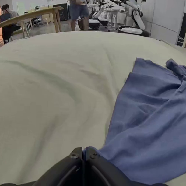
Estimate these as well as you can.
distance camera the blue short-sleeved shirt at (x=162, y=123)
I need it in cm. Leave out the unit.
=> 18.1
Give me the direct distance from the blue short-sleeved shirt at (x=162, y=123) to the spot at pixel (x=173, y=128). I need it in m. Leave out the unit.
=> 0.030
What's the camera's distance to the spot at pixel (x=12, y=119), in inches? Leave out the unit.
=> 6.9
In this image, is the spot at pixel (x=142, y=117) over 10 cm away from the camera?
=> Yes.
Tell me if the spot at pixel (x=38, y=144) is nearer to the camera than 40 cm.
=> Yes.
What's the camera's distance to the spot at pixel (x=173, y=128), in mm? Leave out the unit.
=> 175
